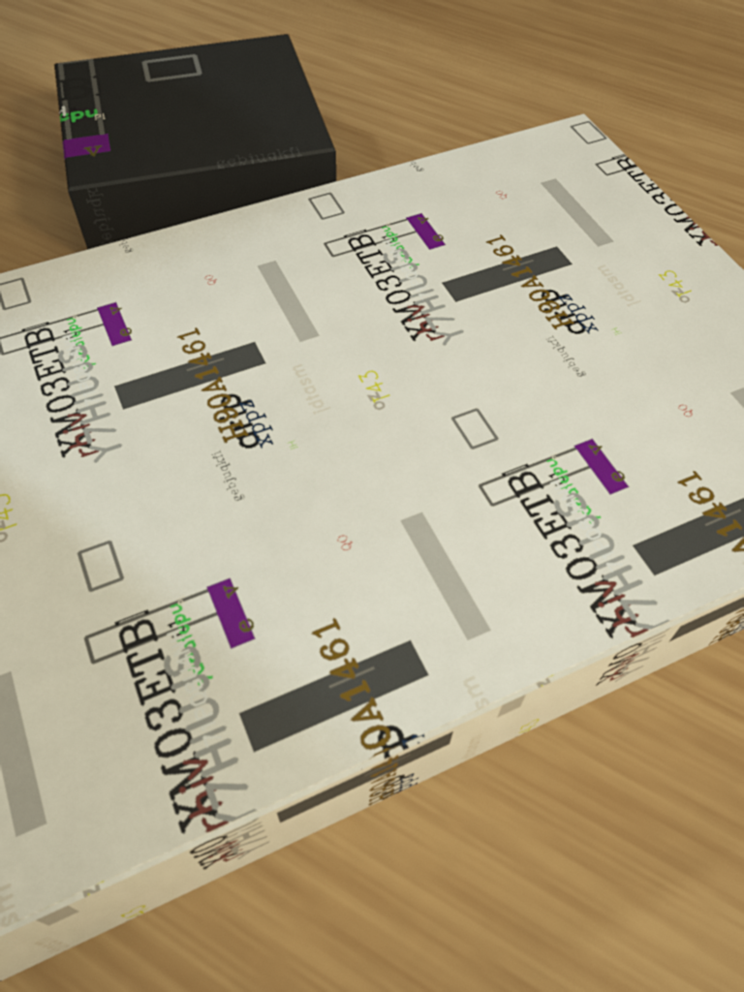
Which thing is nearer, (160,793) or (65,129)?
(160,793)

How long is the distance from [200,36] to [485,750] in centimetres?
31.9

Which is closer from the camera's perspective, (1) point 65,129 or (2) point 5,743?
(2) point 5,743

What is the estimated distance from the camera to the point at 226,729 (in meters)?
0.159

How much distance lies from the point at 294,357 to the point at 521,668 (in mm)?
96

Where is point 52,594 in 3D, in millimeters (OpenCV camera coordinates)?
(-66, 20, 175)

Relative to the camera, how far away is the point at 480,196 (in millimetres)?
249

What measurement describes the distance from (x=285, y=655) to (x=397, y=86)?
0.856 ft

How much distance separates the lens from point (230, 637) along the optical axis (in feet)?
0.557

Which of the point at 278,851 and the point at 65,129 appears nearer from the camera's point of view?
the point at 278,851

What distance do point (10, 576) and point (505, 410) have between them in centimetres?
11.8

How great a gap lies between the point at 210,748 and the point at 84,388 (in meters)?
0.097

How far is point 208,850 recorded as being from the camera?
0.154 meters

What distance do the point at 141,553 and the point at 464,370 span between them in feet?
0.295

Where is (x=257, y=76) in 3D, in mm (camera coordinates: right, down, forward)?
(-40, -145, 291)

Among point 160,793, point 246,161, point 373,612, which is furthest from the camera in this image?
point 246,161

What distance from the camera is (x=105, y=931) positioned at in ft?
0.553

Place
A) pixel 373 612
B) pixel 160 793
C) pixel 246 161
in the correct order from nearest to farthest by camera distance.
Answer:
pixel 160 793, pixel 373 612, pixel 246 161

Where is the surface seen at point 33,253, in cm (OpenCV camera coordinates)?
(-11.3, -8.1, 28.0)

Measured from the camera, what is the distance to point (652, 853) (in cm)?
17.8

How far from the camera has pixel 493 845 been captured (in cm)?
17.9

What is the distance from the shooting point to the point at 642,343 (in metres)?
0.217

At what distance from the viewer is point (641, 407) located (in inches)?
8.06
